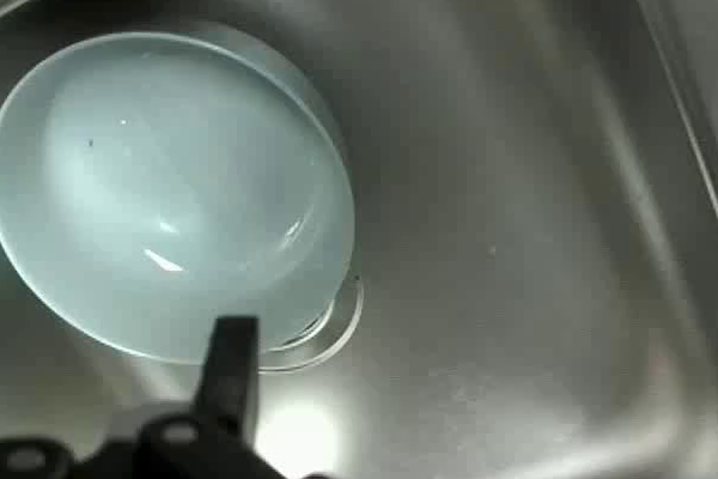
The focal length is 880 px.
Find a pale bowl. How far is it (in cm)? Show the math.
Position in the image: (160, 188)
Edges: (152, 31), (187, 366)
Apparent span = √((187 - 152)² + (366 - 31)²) = 337 px
True span ≈ 17.1 cm
Depth = focal length × true span / apparent span = 880 × 17.1 / 337 = 44.7 cm
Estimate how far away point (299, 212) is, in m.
0.472
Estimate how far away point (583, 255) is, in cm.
47.1
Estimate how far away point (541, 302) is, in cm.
48.9
